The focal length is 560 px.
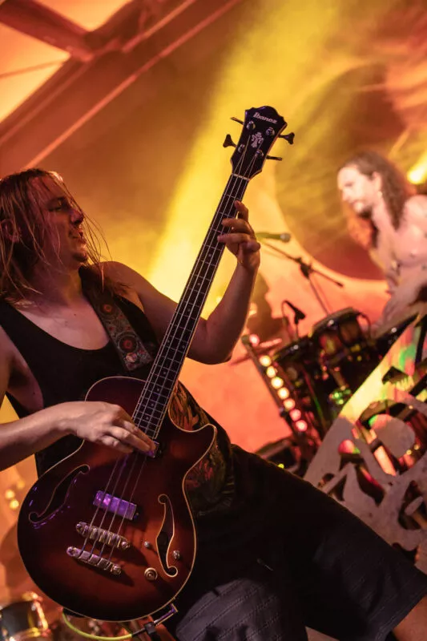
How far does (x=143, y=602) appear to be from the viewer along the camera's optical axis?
4.34ft

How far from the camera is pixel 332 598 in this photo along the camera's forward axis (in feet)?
5.18

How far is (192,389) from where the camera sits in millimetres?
5555

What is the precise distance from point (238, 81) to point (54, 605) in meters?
4.49

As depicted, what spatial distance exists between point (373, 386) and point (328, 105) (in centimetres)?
271

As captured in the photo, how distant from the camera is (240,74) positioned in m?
5.04

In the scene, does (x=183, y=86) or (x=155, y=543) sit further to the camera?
(x=183, y=86)

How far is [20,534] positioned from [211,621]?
0.53 metres

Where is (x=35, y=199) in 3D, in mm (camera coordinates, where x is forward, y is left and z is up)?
(1799, 574, 392)

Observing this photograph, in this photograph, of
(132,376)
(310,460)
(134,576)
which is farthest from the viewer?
(310,460)

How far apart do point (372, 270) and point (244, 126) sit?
3.56 meters

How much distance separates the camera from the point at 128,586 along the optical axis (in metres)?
1.33

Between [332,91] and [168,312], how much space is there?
398cm

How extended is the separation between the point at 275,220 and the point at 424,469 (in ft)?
10.1

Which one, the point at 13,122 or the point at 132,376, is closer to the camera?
the point at 132,376

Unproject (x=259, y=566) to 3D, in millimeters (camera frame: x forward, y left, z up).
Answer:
(1469, -122, -649)

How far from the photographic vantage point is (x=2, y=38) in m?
4.38

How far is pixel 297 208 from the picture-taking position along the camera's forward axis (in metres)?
5.49

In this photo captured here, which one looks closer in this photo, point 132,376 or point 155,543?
point 155,543

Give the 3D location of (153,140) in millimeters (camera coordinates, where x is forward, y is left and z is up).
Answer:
(5309, 572, 1712)

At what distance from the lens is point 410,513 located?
10.3 feet

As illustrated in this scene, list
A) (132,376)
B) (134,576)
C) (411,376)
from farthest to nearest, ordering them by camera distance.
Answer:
(411,376)
(132,376)
(134,576)

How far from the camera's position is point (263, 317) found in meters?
5.48
